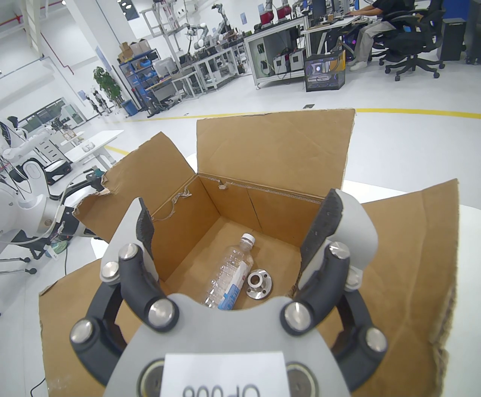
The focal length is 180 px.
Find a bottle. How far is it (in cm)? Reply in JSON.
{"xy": [236, 264], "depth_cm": 34.8}
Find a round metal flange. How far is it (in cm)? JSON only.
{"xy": [259, 281], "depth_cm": 32.9}
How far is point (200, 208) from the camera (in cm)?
45.3
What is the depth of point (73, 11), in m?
4.400
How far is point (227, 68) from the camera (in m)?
4.844
